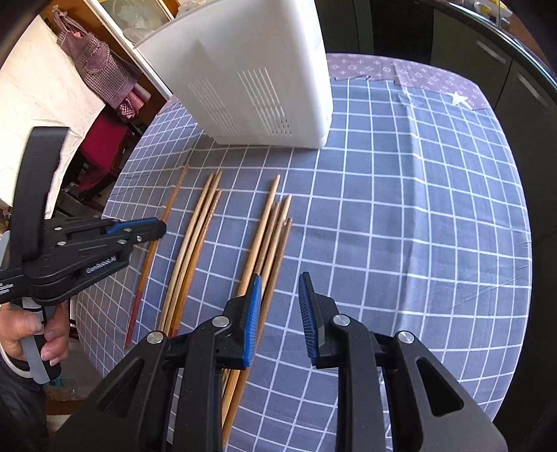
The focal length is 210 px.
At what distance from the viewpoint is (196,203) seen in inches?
8.56

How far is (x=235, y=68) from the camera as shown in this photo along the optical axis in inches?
4.73

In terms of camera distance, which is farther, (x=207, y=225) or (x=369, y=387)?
(x=207, y=225)

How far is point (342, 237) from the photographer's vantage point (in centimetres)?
16.1

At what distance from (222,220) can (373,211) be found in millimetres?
135

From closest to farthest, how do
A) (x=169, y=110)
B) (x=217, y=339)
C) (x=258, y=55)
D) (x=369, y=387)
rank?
(x=369, y=387)
(x=217, y=339)
(x=258, y=55)
(x=169, y=110)

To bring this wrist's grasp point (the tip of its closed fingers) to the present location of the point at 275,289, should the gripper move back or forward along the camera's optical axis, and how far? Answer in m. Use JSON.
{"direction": "forward", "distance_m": 0.034}

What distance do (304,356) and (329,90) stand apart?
0.736 feet

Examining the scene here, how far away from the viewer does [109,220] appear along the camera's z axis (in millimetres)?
159

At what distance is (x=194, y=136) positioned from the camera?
0.865 ft

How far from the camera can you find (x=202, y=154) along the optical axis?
9.61 inches

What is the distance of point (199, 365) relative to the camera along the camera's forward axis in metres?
0.053

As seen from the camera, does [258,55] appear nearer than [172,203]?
Yes

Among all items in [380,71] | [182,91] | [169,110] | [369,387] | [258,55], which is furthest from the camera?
[169,110]

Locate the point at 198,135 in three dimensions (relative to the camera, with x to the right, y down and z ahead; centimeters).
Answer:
(-10.7, -12.9, 26.1)

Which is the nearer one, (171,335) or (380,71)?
(171,335)

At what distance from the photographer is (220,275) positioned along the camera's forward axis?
0.180m

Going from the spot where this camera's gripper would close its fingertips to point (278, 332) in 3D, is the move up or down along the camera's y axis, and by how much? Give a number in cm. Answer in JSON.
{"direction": "down", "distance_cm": 4.2}

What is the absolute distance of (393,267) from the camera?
14.1 cm

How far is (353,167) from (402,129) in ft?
0.256

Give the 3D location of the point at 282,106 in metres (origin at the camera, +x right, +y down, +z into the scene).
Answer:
(0.005, -0.098, 0.151)

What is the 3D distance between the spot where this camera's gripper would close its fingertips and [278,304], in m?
0.036

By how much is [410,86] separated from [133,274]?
42.7 cm

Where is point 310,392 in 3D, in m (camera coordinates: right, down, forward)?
(0.025, 0.123, 0.126)

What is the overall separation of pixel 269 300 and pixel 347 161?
0.458 feet

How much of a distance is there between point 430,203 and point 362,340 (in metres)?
0.146

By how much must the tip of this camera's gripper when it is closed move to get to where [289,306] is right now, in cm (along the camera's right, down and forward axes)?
(0.9, 2.2, 2.6)
